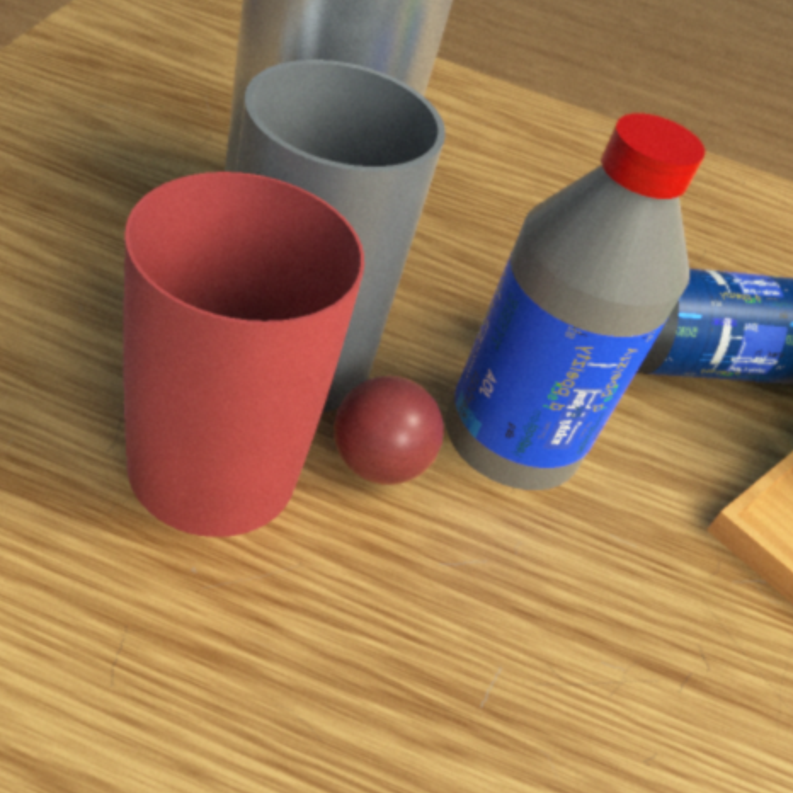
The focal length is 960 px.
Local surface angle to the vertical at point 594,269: 31°
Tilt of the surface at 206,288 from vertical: 2°
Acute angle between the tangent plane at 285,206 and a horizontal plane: 90°
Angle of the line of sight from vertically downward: 46°
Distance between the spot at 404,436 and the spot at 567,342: 68mm
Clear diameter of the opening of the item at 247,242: 71mm
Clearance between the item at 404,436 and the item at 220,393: 11mm
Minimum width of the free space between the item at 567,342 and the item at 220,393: 66mm
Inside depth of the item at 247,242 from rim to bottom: 105mm
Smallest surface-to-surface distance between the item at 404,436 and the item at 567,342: 16mm
